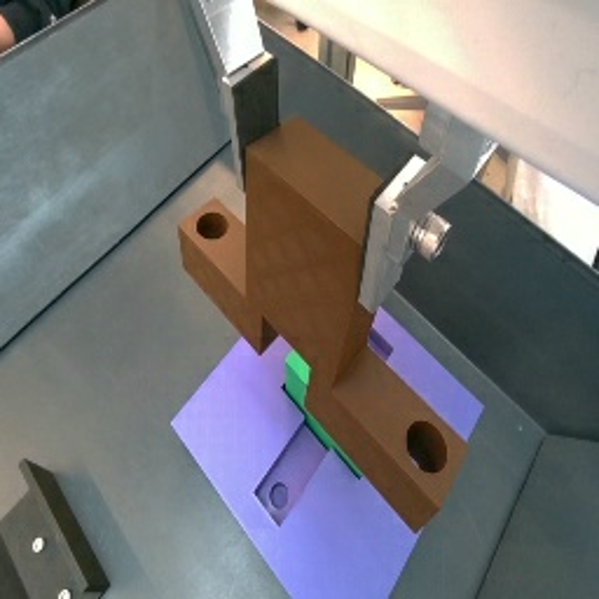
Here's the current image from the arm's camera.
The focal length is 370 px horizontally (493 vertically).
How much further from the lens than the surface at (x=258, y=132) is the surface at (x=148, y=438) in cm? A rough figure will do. 26 cm
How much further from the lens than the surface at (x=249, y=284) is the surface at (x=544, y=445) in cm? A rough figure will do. 22 cm
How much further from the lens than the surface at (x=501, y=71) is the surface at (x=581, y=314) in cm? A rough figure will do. 29 cm
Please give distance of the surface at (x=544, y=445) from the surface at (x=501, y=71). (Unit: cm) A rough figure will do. 45 cm
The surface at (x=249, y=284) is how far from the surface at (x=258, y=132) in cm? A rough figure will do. 6 cm
